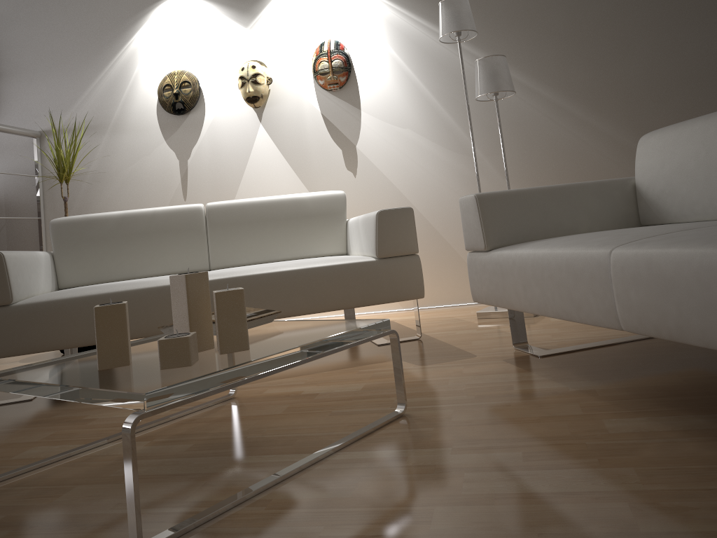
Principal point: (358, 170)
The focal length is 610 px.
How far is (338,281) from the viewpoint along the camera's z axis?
8.22 feet

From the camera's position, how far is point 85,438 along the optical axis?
5.68ft

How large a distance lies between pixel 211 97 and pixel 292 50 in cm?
64

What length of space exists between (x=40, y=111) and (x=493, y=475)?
169 inches

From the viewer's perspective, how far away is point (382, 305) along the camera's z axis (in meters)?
3.78

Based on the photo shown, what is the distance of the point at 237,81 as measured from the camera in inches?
162

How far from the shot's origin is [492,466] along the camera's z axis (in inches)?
47.1

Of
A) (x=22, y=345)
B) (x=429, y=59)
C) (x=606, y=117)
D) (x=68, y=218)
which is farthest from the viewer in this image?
(x=429, y=59)

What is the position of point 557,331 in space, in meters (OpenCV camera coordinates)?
(0.81, 0.66, 2.50)

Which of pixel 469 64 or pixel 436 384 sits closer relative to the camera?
pixel 436 384

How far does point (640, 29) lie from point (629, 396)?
265 centimetres

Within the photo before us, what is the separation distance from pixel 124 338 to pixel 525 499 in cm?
88

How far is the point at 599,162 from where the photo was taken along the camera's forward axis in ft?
11.7

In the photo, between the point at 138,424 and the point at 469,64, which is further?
the point at 469,64

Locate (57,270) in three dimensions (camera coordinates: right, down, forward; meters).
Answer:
(-1.41, 0.46, 2.86)

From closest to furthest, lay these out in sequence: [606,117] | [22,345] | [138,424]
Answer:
[138,424]
[22,345]
[606,117]

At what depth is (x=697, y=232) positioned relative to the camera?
1320 millimetres

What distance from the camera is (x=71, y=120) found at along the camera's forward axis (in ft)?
14.4

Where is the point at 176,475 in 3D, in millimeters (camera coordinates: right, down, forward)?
(-400, 670, 1350)

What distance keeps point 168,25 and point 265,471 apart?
3.57 metres

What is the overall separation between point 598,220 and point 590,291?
2.52 feet

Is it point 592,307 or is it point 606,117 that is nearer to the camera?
point 592,307

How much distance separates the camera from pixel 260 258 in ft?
10.00
